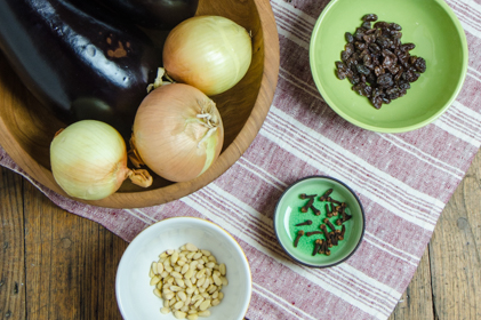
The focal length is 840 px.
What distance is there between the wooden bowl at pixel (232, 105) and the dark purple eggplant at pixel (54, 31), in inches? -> 7.0 in
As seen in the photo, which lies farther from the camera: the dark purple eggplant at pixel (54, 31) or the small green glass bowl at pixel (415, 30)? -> The small green glass bowl
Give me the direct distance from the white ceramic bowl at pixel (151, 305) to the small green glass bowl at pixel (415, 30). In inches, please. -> 14.4 in
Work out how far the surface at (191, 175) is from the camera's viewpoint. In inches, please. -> 27.9 in
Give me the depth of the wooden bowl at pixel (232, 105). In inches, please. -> 30.1 in
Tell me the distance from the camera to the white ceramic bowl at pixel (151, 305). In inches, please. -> 31.5 in
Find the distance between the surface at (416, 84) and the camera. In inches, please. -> 31.7 in
